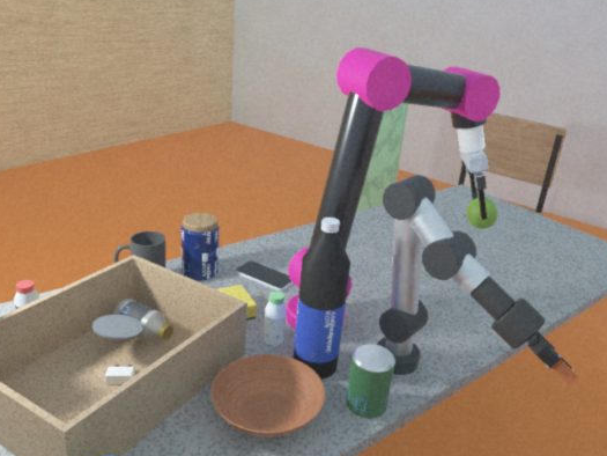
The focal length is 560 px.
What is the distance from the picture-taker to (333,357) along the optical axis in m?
1.053

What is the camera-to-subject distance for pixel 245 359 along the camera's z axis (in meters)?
1.029

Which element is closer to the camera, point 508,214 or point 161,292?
point 161,292

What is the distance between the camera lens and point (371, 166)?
291.4 centimetres

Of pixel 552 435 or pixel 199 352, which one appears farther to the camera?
pixel 552 435

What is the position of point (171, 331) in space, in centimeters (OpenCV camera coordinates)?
(-26.0, 20.5, 111.3)

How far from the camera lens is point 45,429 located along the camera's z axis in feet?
2.538

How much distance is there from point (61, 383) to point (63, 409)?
66mm

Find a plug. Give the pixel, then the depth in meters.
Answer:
[119,374], 0.998 meters

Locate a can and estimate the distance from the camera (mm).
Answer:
(370,381), 938 mm

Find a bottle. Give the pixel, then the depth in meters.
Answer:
[321, 301], 0.987 meters

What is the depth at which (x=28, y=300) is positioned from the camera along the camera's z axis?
1.097 metres

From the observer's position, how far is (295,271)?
1190 millimetres

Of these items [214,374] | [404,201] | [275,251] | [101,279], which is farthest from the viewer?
[275,251]

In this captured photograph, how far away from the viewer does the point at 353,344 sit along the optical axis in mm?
1170

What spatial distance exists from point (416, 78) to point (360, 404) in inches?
24.25

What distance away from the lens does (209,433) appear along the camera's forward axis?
3.021ft

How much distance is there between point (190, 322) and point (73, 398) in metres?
0.266

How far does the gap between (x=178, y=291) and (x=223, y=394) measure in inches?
10.18

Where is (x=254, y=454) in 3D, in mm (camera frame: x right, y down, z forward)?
(-77, 358, 888)
